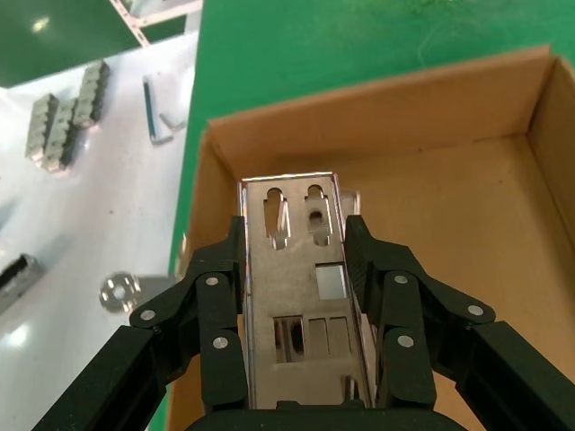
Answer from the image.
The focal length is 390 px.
Query: Along the viewing direction, how far away is the surface at (293, 246)? Reply in plain English.
Result: The surface at (293, 246) appears at a camera distance of 6.3 inches.
Query: Tell me the distance between the camera and the surface at (13, 222). Reply in plain English.
Result: The estimated depth of the surface at (13, 222) from the camera is 18.6 inches.
Query: I'd like the distance from the camera to the surface at (267, 141). Reply in plain English.
Result: The estimated depth of the surface at (267, 141) from the camera is 9.1 inches.
Query: How far back from the lens is the surface at (294, 89)? Reply in plain English.
Result: The surface at (294, 89) sits 11.6 inches from the camera.
Query: Compared with the surface at (101, 259), is the surface at (548, 114) farther from the camera? True or false?
Result: false
Query: How far is it from the surface at (517, 69) over to the surface at (294, 89)? Reply in plain English.
Result: As the crow flies, the surface at (517, 69) to the surface at (294, 89) is 6.0 inches.
